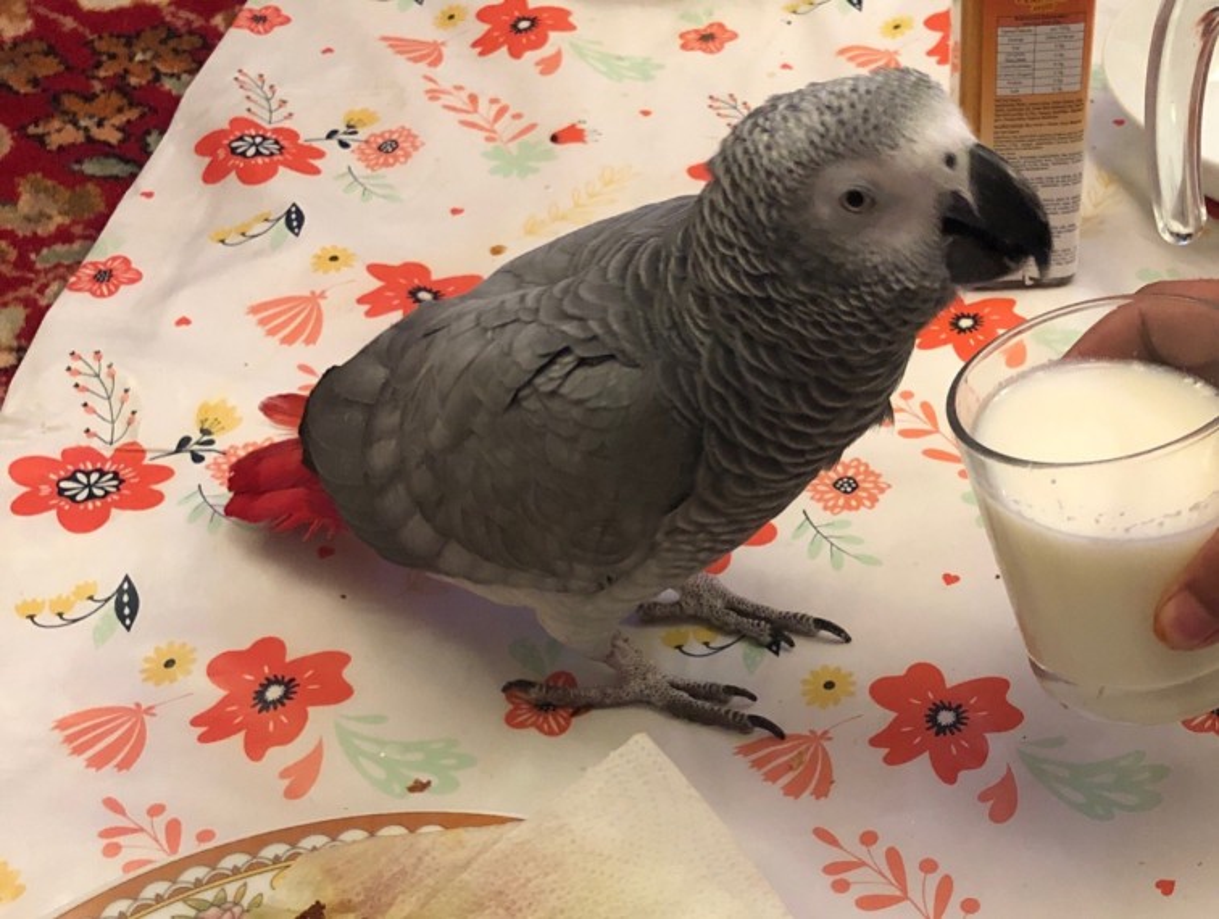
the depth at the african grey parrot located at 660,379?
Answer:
Its depth is about 0.467 m.
